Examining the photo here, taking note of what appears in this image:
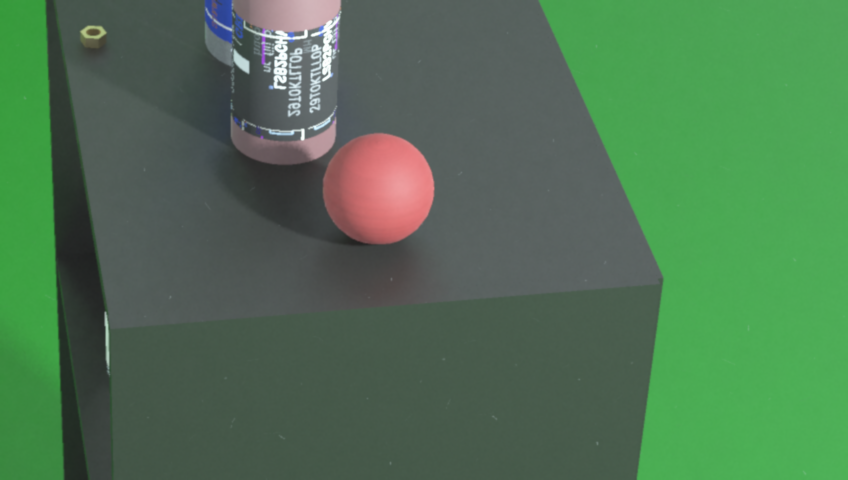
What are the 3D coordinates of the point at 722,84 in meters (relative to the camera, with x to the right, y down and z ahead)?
(0.325, -0.169, 2.849)

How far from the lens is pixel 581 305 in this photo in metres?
1.331

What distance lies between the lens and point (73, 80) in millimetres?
1458

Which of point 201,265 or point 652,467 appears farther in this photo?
point 652,467

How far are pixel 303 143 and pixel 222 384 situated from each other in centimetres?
15.4

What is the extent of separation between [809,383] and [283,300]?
1215 mm

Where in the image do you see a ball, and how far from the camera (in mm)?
(378,188), 1311 mm

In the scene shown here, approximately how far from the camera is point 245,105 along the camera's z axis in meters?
1.390

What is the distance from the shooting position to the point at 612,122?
2.777 meters

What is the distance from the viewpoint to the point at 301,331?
4.281 ft

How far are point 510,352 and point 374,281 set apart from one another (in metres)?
0.080

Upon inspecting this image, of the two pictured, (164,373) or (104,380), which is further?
(104,380)

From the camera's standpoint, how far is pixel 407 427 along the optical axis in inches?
53.42

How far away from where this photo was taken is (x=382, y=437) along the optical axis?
53.44 inches

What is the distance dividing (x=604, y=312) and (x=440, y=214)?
0.104m

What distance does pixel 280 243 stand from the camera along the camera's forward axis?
134.5cm

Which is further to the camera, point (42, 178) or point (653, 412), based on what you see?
point (42, 178)

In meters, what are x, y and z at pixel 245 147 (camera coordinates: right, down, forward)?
(-0.096, -0.050, 1.405)
